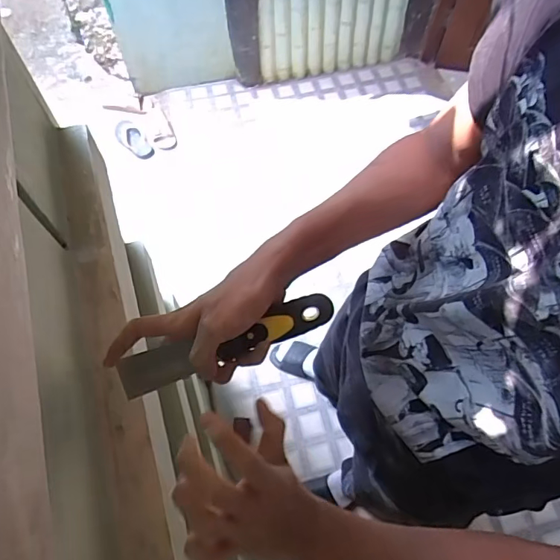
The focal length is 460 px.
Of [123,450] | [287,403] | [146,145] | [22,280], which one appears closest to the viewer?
[22,280]

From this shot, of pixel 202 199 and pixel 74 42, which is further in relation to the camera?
pixel 74 42

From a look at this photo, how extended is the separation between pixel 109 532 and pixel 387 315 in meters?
0.322

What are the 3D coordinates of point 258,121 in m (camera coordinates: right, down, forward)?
(-0.097, -0.723, 2.104)

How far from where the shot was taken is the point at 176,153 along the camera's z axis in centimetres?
207.2

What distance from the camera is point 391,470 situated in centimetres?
53.9

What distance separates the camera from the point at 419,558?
14.72 inches

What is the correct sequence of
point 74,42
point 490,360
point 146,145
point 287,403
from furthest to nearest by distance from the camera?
point 74,42 → point 146,145 → point 287,403 → point 490,360

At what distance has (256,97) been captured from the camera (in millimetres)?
2154

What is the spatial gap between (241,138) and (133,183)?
52.9 centimetres

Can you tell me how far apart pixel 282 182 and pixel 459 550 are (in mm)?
1965

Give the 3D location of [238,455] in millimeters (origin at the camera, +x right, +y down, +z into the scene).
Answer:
(-28, 120, 314)

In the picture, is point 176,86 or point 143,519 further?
point 176,86

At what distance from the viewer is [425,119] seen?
78.86 inches

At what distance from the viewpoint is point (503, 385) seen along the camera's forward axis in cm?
36.1

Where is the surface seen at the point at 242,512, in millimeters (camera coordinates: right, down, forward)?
(-26, 162, 320)

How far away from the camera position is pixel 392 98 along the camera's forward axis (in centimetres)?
208.7

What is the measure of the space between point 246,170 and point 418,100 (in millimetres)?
844

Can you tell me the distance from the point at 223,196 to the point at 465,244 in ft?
6.165

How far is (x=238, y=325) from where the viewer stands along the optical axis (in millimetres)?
364

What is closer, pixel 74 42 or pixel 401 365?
pixel 401 365

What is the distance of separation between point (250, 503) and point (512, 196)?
0.901 ft

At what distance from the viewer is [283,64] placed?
2103 millimetres
